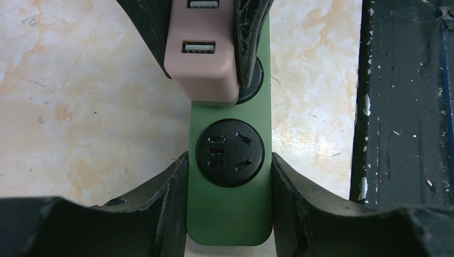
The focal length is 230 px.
**Cropping in from just one edge, from which edge, top or bottom, would the plug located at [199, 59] survive longer than the socket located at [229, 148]?**
Bottom.

**Suppose the socket and the plug traded spots. Would the socket then be nearer the camera than the plug?**
Yes.

**If a loop walks image rows from top to bottom, which of the plug or the socket does it hit last?**
The socket.

**If this were one lens of a stereo pair, which would show the larger disparity between left and right images: the socket or the plug?**
The plug.

